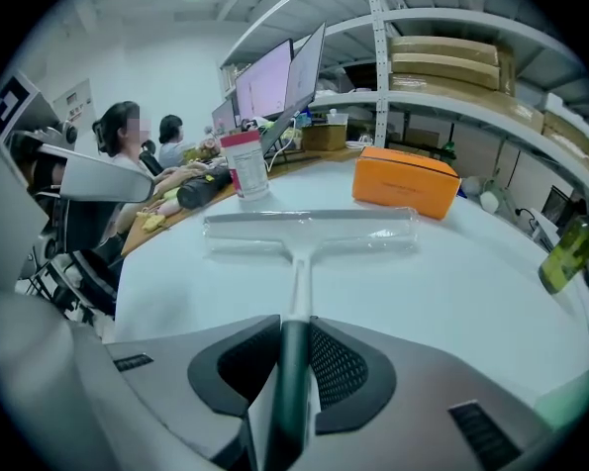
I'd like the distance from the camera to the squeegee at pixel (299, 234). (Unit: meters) About 0.163 metres
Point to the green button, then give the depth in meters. I can't spot any green button.
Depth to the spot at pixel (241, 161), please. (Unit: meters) About 0.226 metres
